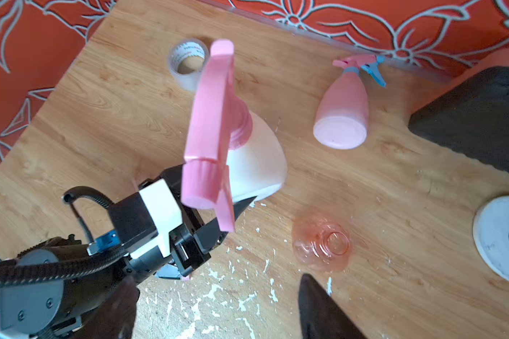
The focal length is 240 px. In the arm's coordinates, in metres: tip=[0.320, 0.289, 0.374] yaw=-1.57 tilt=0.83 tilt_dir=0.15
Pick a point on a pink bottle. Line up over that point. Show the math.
Pink bottle: pixel (342, 108)
Spot straight below the gripper: (253, 256)
Error right in the picture ≈ 0.155 m
Error up in the picture ≈ 0.211 m
Picture right, in the arm's axes = (cos(yaw), sin(yaw)) = (cos(-1.57), sin(-1.57)) = (0.001, -1.000)
Picture up, in the arm's axes = (-sin(yaw), cos(yaw)) = (1.000, 0.001)
Move = error right · picture right + error up · picture up = 0.155 · (0.001, -1.000) + 0.211 · (1.000, 0.001) = (0.211, -0.155) m
New position = tip + move = (0.320, 0.289) + (0.211, -0.155) = (0.531, 0.134) m
Distance to move = √(0.211² + (-0.155)²) = 0.262 m
Lined up to begin with (within 0.02 m)? 0.262 ≥ 0.02, so no
